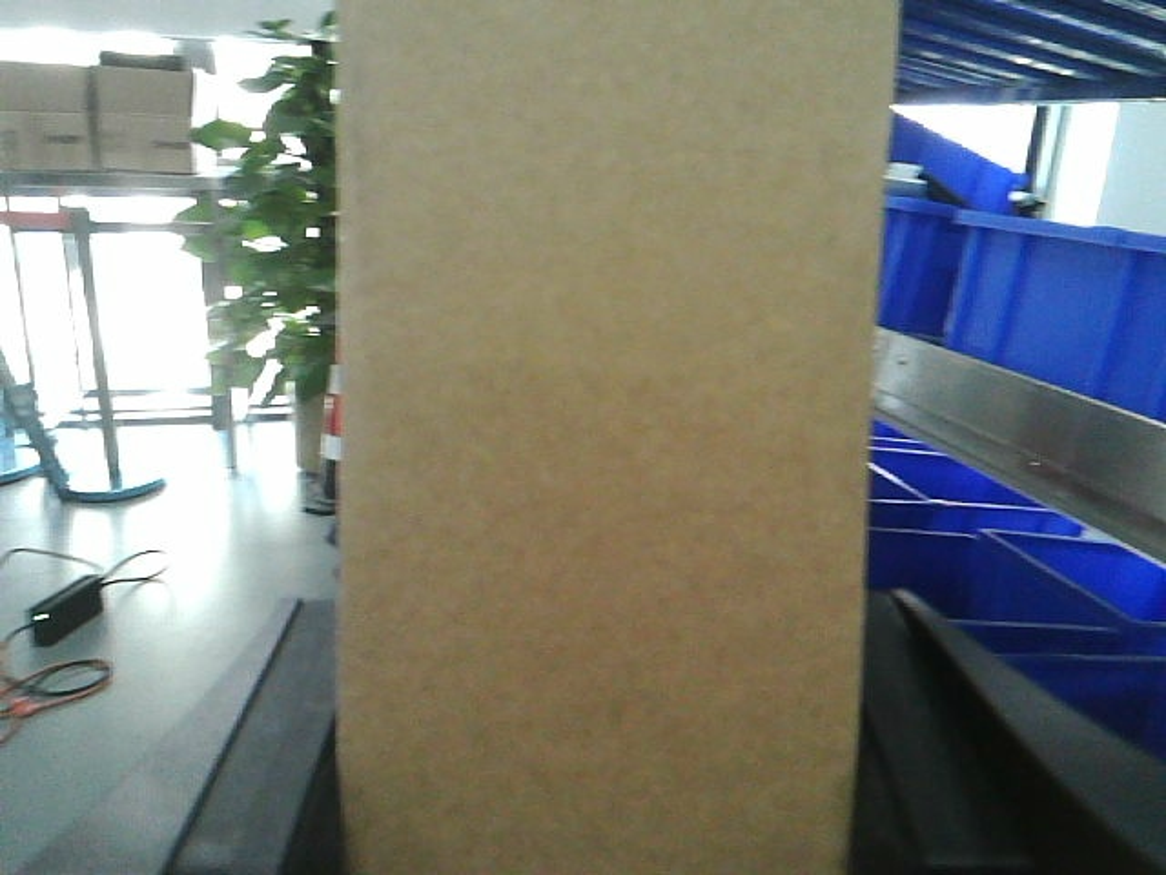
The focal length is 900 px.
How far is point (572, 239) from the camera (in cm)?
11.3
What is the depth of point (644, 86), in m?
0.081
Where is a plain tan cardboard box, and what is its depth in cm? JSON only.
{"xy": [611, 458], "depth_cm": 8.3}
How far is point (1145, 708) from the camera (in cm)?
96.6
